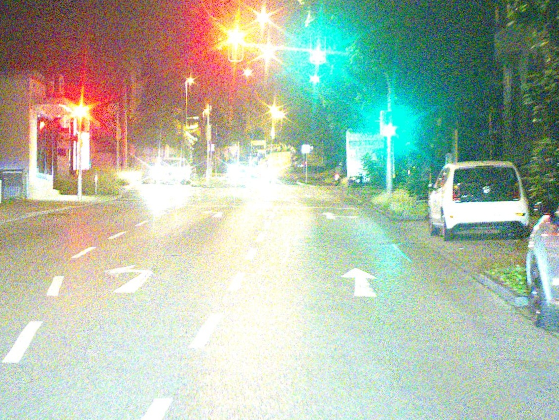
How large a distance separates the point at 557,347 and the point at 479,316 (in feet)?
8.95

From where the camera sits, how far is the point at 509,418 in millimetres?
10434

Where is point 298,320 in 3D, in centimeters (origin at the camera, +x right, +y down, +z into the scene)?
(18, 105, 1635)

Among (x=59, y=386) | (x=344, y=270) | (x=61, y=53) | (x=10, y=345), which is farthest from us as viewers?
(x=61, y=53)

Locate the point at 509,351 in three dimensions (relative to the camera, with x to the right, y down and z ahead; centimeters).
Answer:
(188, 115, 1399)

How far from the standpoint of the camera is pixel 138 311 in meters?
17.1

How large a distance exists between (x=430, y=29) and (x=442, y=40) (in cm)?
169

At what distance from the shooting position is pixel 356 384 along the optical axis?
38.6ft

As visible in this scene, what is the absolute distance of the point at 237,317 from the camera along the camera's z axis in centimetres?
1667

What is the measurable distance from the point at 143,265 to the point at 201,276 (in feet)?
7.18

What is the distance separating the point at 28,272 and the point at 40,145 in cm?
3437

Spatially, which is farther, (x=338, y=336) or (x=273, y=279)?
(x=273, y=279)

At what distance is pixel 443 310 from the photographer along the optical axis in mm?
17761

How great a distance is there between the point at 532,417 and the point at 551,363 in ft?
9.62

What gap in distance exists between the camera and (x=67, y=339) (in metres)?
14.5

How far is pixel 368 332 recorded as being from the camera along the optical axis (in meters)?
15.3

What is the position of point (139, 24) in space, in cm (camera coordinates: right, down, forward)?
(-539, -712, 6562)

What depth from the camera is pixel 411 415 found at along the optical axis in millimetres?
10298

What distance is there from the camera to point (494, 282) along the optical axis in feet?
71.3

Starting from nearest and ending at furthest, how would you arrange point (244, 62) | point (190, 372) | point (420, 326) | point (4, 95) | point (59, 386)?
point (59, 386) < point (190, 372) < point (420, 326) < point (4, 95) < point (244, 62)

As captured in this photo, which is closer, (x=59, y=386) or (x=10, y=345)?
(x=59, y=386)

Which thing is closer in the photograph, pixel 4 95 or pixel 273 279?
pixel 273 279

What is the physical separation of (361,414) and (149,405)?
1339 millimetres
